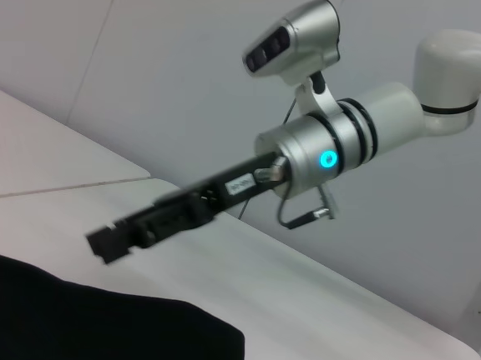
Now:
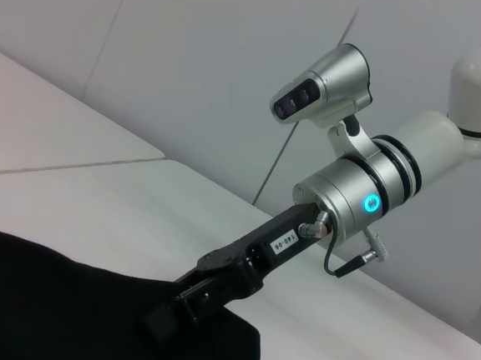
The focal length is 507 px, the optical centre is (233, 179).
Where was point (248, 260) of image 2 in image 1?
moved
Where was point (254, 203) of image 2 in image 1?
[240, 217]
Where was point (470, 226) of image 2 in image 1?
[450, 229]
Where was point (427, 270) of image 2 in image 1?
[412, 274]
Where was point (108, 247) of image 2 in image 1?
[95, 265]
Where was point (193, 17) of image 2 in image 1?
[172, 40]
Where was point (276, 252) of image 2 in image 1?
moved
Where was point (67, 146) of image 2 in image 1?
[53, 169]
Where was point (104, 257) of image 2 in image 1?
[92, 275]
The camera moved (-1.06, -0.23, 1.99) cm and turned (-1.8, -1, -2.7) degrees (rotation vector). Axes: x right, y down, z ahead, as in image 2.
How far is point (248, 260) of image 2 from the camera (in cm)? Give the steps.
Same point in image 1: it moved, so can't triangulate
Depth by eye ≈ 37.8 cm
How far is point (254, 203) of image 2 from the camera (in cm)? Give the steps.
Same point in image 1: (240, 217)
Lens distortion: small
With the camera's turn undone = (240, 217) rotated by (1.8, 1, 2.7) degrees = (247, 202)
Shift in x = 247 - 254 = -7 px, too small to triangulate
Depth by eye ≈ 88.8 cm
